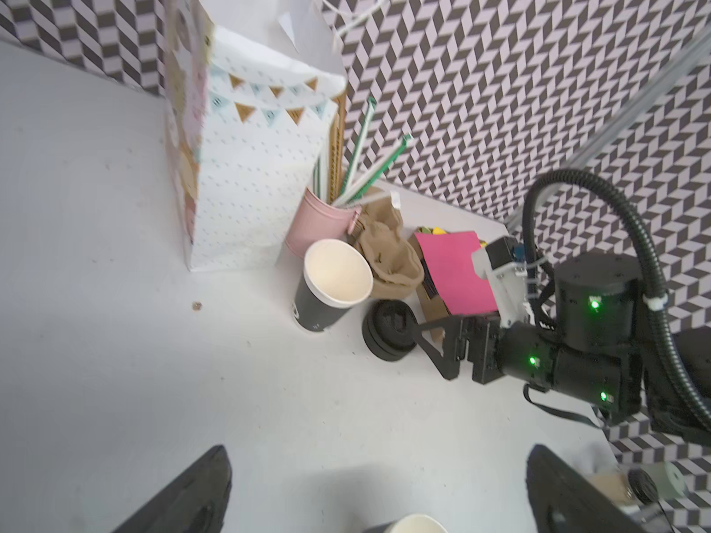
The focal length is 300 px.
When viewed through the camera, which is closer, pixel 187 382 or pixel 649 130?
pixel 187 382

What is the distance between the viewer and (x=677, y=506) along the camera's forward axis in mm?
548

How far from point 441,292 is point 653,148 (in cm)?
64.6

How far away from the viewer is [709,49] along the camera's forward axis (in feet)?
2.019

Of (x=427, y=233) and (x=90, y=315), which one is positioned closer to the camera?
(x=90, y=315)

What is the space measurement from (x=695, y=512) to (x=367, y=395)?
0.747m

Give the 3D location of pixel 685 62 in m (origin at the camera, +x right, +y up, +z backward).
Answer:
(0.719, 0.421, -0.645)

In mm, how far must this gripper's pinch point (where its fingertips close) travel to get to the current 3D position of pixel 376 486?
323

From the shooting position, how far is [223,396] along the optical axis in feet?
1.099

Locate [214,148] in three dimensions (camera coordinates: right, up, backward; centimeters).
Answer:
(-12.8, 9.9, -28.8)

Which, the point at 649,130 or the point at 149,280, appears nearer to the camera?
the point at 149,280

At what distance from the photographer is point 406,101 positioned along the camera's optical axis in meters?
0.659

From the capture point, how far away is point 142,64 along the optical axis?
556mm

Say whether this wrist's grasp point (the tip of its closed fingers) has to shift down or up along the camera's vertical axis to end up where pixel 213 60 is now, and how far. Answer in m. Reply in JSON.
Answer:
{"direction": "up", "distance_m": 0.198}

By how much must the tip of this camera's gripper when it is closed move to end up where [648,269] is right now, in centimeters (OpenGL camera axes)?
(19.8, 5.7, -10.5)

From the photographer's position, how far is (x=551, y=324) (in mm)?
273

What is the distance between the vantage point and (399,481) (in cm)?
36.0

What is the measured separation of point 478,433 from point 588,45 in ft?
2.465

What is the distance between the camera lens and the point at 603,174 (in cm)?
77.5

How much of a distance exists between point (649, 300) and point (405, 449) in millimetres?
319

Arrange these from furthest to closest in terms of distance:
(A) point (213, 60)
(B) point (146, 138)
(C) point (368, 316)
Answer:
1. (B) point (146, 138)
2. (C) point (368, 316)
3. (A) point (213, 60)

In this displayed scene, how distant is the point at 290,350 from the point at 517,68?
69.5 centimetres

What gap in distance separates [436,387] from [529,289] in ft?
0.794

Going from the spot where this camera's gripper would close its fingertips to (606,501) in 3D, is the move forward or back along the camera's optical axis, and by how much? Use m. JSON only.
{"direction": "back", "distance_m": 0.029}

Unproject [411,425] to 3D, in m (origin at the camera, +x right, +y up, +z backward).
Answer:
(0.082, -0.217, -0.412)

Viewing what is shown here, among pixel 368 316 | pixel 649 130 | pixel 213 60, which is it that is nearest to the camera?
pixel 213 60

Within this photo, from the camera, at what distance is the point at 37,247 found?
34.8 cm
